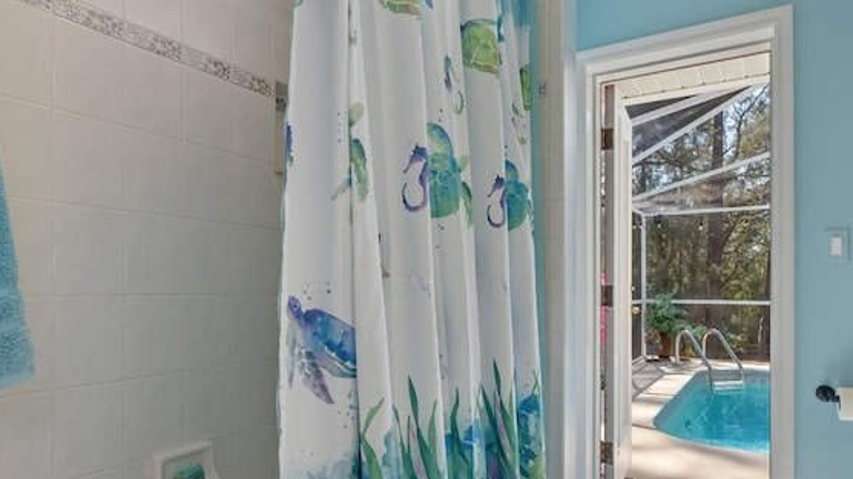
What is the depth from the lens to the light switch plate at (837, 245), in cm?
203.9
